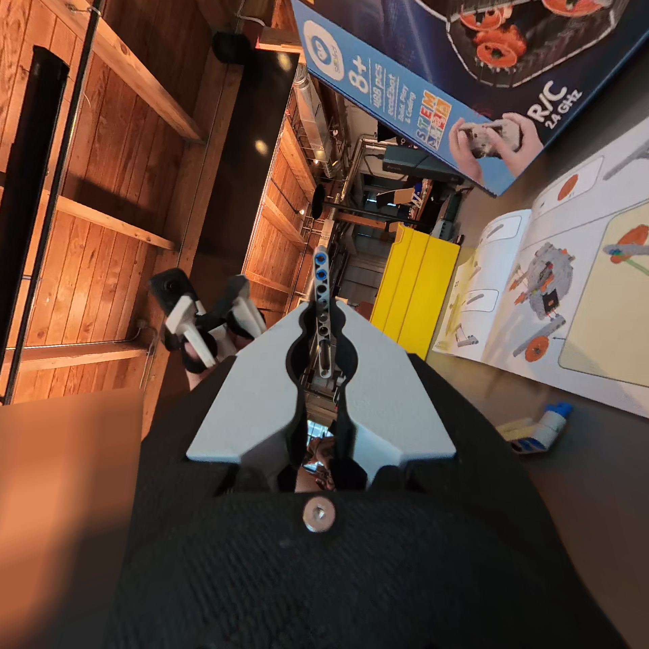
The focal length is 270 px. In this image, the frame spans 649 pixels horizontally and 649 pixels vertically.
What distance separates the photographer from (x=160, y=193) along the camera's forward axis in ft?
9.922

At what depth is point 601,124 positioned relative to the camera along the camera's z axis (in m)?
0.157

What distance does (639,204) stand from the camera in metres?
0.111

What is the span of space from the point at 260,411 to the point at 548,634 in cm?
6.4

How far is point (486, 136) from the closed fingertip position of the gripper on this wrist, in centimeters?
16.9

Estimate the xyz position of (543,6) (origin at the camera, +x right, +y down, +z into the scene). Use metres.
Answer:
(0.095, -0.138, 0.119)

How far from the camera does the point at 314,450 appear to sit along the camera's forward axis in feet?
9.587

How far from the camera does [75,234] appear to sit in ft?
7.698

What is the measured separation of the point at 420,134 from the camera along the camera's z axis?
0.234m

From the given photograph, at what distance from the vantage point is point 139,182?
9.071 ft

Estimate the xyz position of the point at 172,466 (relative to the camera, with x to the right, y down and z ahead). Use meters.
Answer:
(-0.034, 0.032, 0.062)

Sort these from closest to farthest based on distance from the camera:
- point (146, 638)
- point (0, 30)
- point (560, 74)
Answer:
1. point (146, 638)
2. point (560, 74)
3. point (0, 30)

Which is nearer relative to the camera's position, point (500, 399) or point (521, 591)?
point (521, 591)

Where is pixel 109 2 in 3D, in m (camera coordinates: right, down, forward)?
(-1.671, -2.503, 2.115)

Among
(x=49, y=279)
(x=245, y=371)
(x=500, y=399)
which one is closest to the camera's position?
(x=245, y=371)

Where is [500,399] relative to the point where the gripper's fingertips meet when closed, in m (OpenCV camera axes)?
(0.116, 0.062, 0.024)

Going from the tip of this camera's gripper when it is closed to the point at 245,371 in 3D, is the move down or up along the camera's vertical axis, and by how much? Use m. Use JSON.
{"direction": "down", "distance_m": 0.029}

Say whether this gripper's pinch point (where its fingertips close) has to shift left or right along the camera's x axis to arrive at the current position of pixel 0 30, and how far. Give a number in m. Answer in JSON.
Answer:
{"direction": "left", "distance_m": 1.977}

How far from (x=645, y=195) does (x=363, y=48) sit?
0.204m

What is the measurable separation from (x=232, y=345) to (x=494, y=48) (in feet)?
1.015

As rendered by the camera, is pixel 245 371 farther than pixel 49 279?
No

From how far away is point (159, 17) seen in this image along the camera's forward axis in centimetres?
249.3

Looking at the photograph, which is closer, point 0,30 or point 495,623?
point 495,623

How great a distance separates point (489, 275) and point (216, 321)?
10.88 inches

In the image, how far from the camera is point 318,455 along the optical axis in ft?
9.040

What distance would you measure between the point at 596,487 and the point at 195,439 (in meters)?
0.135

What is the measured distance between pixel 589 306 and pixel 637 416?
0.050 metres
